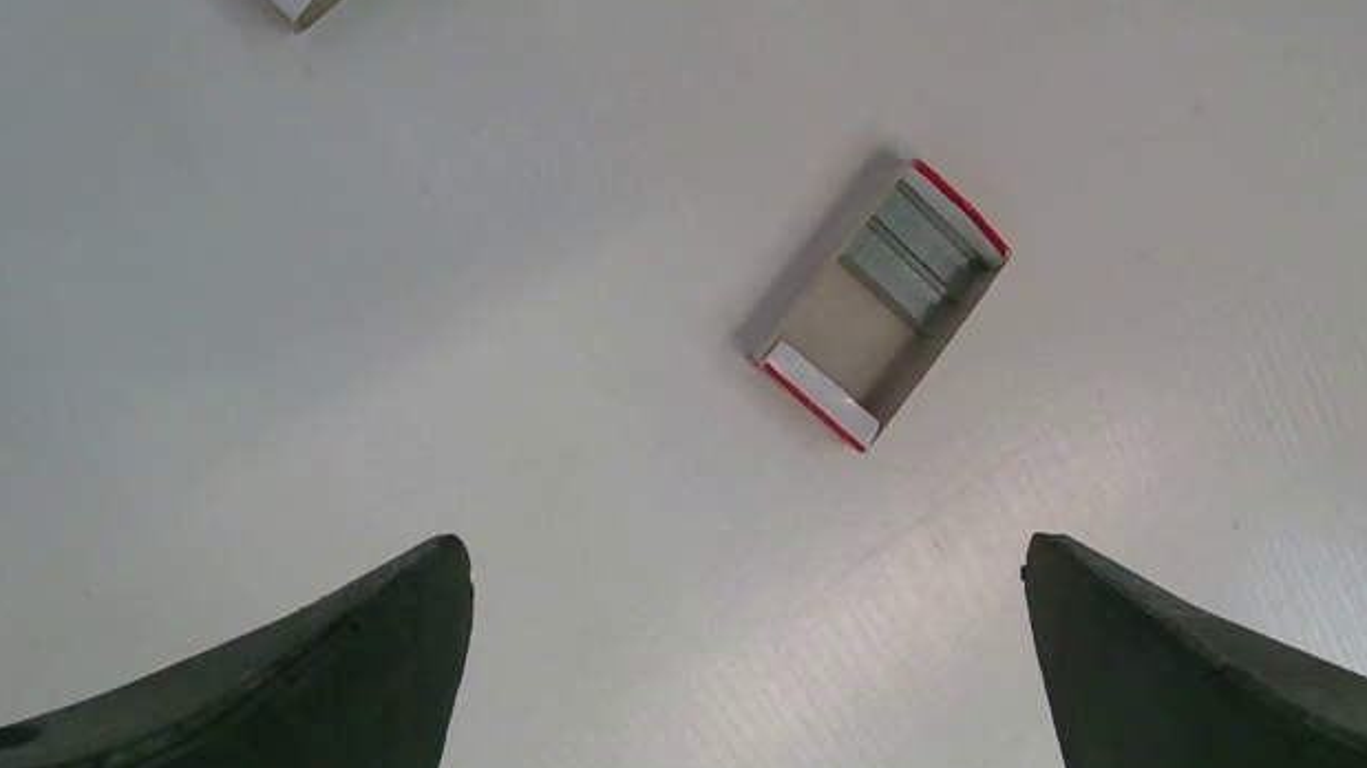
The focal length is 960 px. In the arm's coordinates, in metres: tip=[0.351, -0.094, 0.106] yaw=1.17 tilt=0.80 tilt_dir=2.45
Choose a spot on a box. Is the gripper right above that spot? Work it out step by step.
Box: pixel (866, 329)
Going straight down, the gripper lands at: (641, 473)
Offset right in the image ≈ 0.061 m
Offset up in the image ≈ 0.036 m
Image right, in the arm's axes = (cos(yaw), sin(yaw)) = (cos(1.17), sin(1.17)) = (0.390, 0.921)
Image up, in the arm's axes = (-sin(yaw), cos(yaw)) = (-0.921, 0.390)
Move = offset right × image right + offset up × image up = 0.061 × (0.390, 0.921) + 0.036 × (-0.921, 0.390) = (-0.009, 0.070) m
Target = tip + move = (0.351, -0.094) + (-0.009, 0.070) = (0.342, -0.024) m
Length of the move = √((-0.009)² + 0.070²) = 0.071 m
Lined up (within 0.02 m)? 0.071 ≥ 0.02, so no
